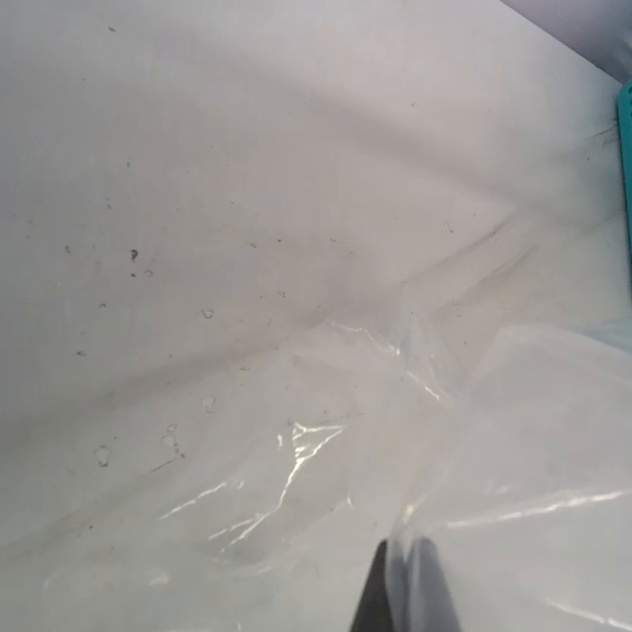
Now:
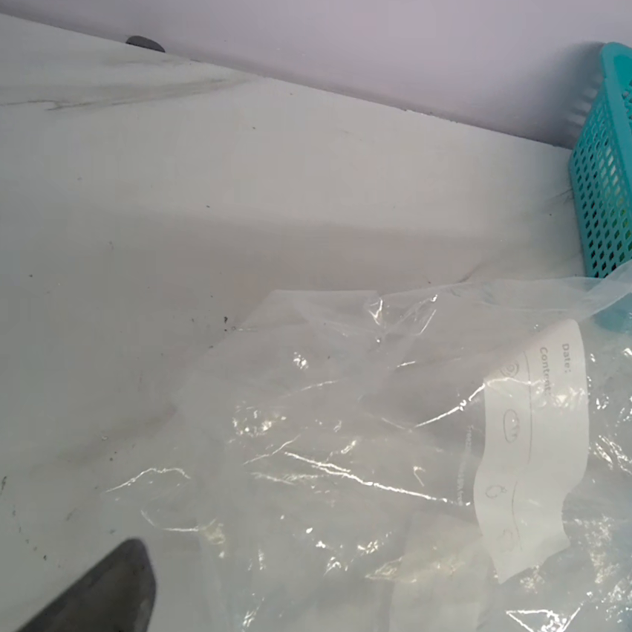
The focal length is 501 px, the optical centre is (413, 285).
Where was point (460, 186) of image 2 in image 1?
[495, 93]
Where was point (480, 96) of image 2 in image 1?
out of view
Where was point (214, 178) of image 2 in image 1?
out of view
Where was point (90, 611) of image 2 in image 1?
on the gripper
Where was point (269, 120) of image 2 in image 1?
out of view
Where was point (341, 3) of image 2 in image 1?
out of view
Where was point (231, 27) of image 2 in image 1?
out of view
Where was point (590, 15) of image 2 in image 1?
out of view
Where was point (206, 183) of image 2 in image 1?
out of view
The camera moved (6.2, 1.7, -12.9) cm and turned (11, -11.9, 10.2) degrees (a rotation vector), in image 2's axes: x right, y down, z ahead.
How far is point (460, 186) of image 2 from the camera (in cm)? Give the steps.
In image 1: (495, 93)
Lens distortion: small, but non-square pixels can throw off triangulation
Estimated depth ≈ 45.1 cm
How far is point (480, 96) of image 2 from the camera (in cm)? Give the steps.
In image 1: out of view, so can't triangulate
Estimated depth ≈ 50.1 cm
